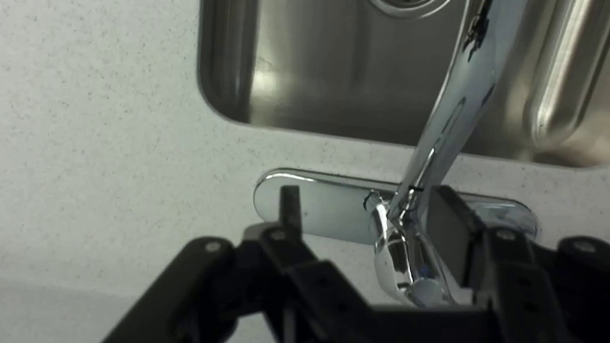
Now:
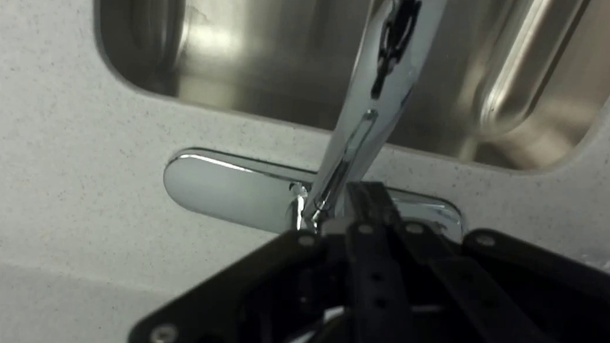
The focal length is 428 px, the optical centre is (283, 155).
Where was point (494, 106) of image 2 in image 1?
[543, 121]
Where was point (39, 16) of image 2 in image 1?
[152, 63]
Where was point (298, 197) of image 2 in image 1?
[377, 206]
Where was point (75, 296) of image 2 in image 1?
hidden
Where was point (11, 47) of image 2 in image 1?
[127, 91]
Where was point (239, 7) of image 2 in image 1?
[300, 53]
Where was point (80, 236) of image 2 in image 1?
hidden
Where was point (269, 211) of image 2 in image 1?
[352, 222]
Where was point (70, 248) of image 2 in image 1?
hidden
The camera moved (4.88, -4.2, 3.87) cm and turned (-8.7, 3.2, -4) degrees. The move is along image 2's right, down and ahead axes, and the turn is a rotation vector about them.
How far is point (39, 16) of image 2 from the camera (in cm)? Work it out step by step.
Same point in image 1: (152, 63)
Lens distortion: small
With the camera's turn undone = (152, 63) rotated by (8.7, -3.2, 4) degrees = (128, -21)
Disparity in x = 128 - 39 = 89 px
Pixels from centre = 128 - 283 = -155 px
Depth = (focal length * move right - pixels from centre * move ahead) / disparity = (428 * 4.88 - (-155) * 3.87) / 89 = (2088.64 - (-599.85)) / 89 = 2688.49 / 89 = 30.2 cm
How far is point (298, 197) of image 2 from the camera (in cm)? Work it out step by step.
Same point in image 1: (377, 206)
Lens distortion: small
With the camera's turn undone = (377, 206) rotated by (8.7, -3.2, 4) degrees = (350, 146)
Disparity in x = 350 - 298 = 52 px
Pixels from centre = 350 - 283 = 67 px
Depth = (focal length * move right - pixels from centre * move ahead) / disparity = (428 * 4.88 - 67 * 3.87) / 52 = (2088.64 - 259.29) / 52 = 1829.35 / 52 = 35.2 cm
